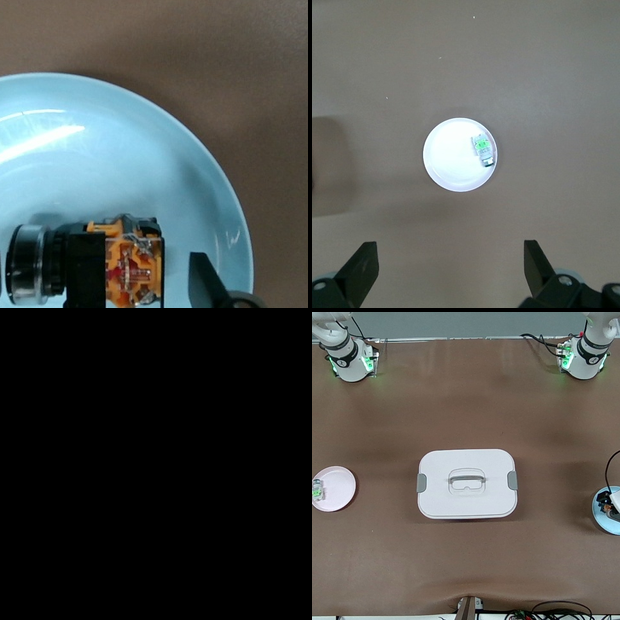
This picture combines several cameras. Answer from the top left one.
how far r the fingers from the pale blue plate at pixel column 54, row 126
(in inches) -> Distance is 2.9 in.
